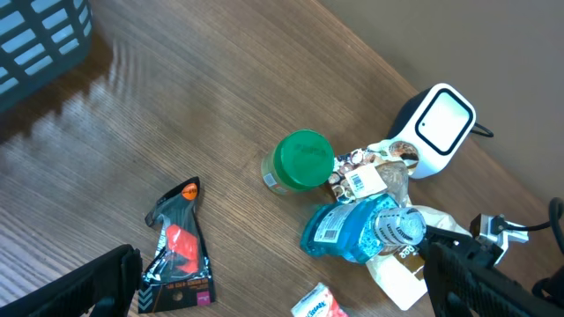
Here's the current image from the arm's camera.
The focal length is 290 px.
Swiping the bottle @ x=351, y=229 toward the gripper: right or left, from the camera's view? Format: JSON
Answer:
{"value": "left"}
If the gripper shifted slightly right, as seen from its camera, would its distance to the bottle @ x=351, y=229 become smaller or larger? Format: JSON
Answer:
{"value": "smaller"}
